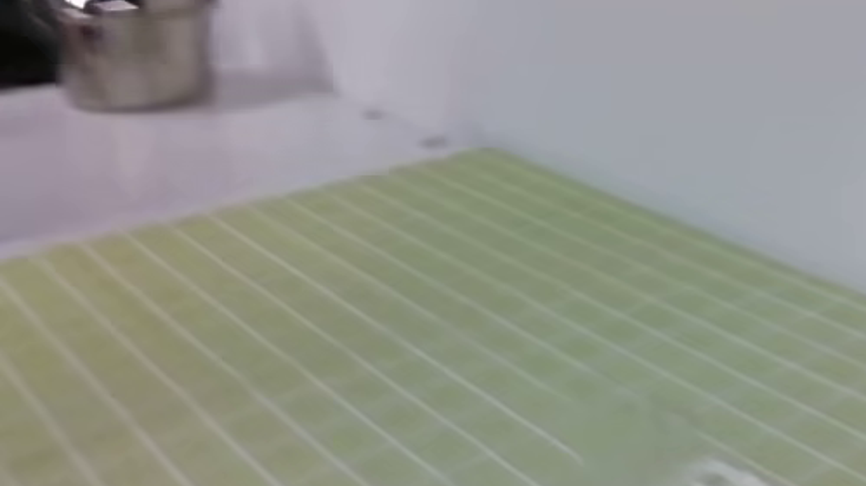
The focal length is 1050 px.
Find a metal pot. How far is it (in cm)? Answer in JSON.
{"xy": [136, 52], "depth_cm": 134.2}
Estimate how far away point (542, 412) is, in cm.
69.9
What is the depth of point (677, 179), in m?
0.99
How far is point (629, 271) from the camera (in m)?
0.90
